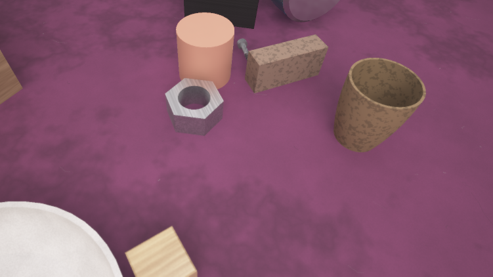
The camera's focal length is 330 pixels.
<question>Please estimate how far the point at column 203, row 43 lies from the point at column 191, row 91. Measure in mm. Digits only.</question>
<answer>38</answer>
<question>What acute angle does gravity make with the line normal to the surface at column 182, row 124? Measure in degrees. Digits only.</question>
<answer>90</answer>
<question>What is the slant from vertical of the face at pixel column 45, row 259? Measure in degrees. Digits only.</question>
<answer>90</answer>
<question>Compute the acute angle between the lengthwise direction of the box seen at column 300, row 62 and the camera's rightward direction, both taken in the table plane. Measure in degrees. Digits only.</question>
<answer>26</answer>
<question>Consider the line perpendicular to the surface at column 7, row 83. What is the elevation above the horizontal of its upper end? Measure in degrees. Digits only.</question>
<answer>0</answer>
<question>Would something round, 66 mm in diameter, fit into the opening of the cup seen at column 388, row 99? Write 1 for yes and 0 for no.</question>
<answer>0</answer>
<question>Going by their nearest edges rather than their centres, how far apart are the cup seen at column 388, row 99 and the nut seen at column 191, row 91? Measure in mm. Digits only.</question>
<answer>81</answer>
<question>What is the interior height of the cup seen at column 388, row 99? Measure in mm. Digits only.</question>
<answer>47</answer>
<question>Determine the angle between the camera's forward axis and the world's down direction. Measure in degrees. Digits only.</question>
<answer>37</answer>
